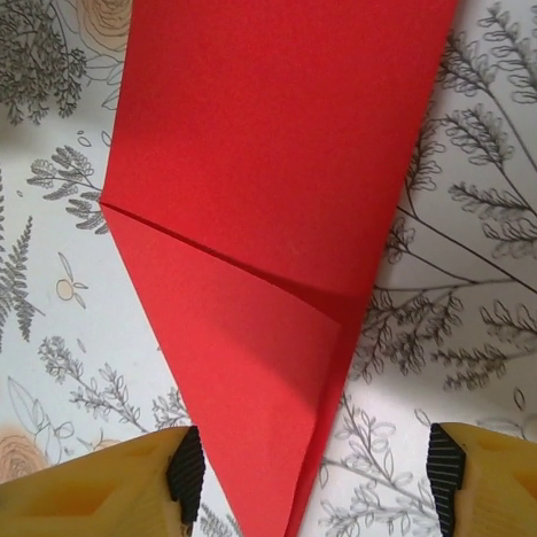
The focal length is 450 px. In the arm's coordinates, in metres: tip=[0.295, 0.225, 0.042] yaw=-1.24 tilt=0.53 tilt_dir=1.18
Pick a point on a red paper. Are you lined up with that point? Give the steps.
Red paper: at (270, 114)
Going straight down, the gripper lands at: (362, 395)
Error right in the picture ≈ -0.024 m
Error up in the picture ≈ 0.076 m
Picture right, in the arm's axes = (cos(yaw), sin(yaw)) = (cos(-1.24), sin(-1.24)) = (0.325, -0.946)
Picture up, in the arm's axes = (-sin(yaw), cos(yaw)) = (0.946, 0.325)
Move = error right × picture right + error up × picture up = -0.024 × (0.325, -0.946) + 0.076 × (0.946, 0.325) = (0.064, 0.047) m
Target = tip + move = (0.295, 0.225) + (0.064, 0.047) = (0.359, 0.272) m
Distance to move = √(0.064² + 0.047²) = 0.079 m
Lined up (within 0.02 m)? 0.079 ≥ 0.02, so no
